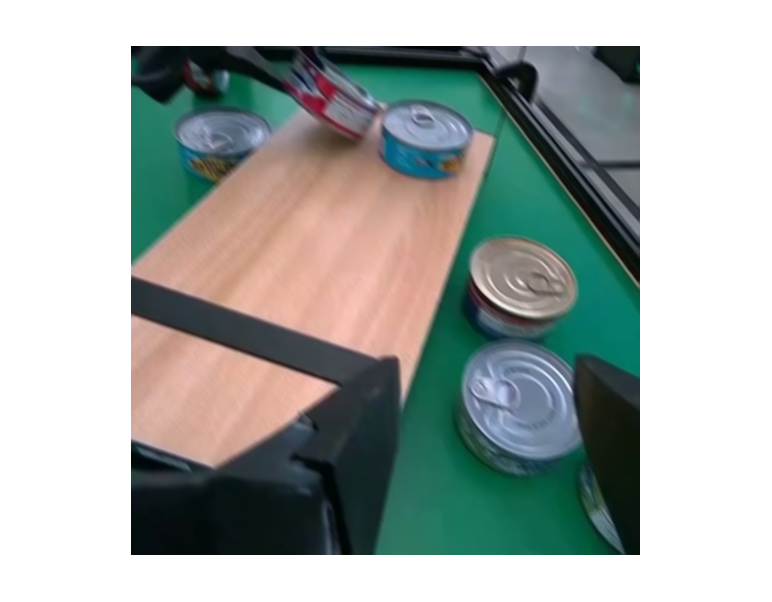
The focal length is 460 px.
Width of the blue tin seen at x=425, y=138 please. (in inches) 3
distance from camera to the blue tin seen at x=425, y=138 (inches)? 16
